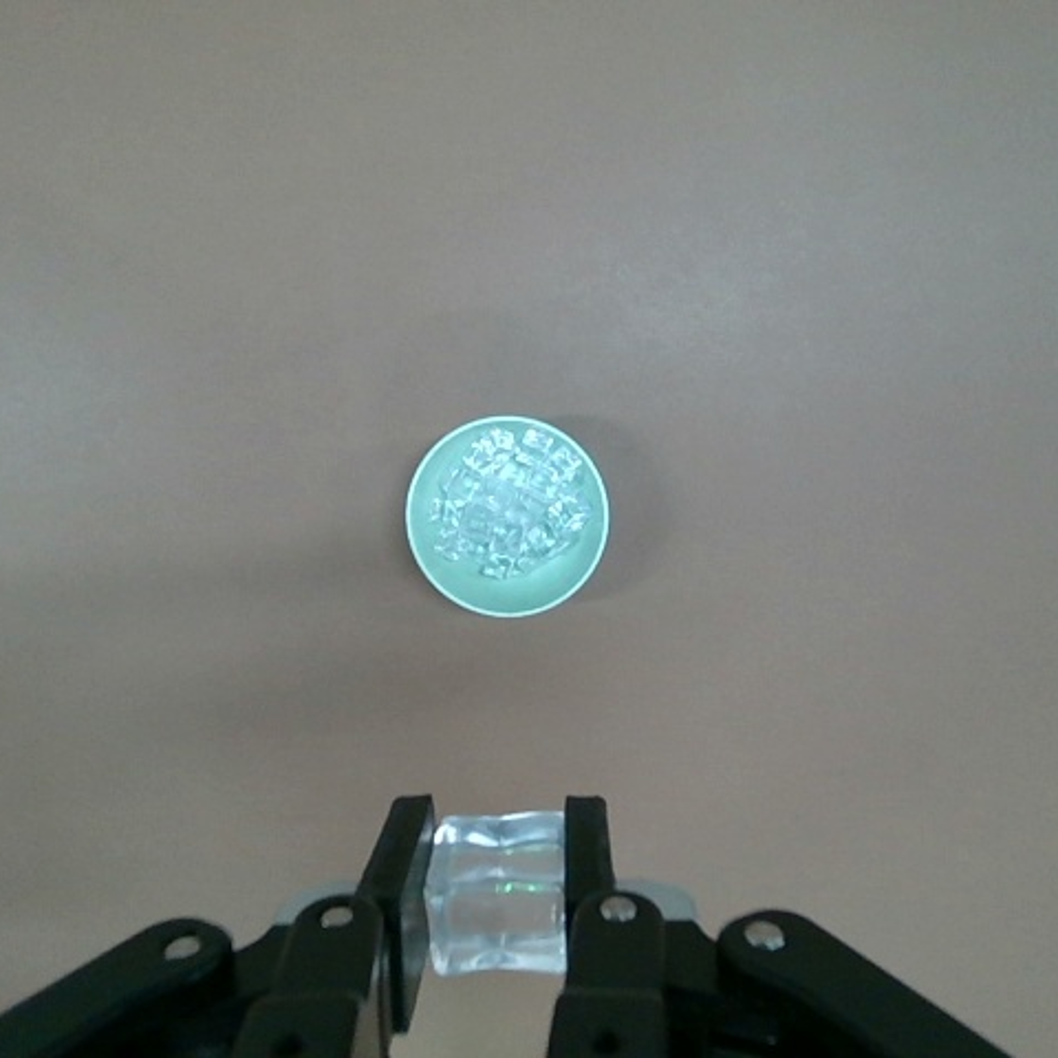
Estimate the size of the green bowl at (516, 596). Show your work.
Physical span ≈ 13.5 cm
Edges: (406, 516), (607, 516)
Span in pixels = 607 - 406 = 201 px
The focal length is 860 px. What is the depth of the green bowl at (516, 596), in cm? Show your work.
Depth = focal length * physical span / span in pixels = 860 * 13.5 / 201 = 57.8 cm
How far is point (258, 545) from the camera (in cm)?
62.2
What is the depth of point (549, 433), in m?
0.566
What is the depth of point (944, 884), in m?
0.653
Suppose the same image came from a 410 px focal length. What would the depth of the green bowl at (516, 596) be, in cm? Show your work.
Depth = focal length * physical span / span in pixels = 410 * 13.5 / 201 = 27.5 cm
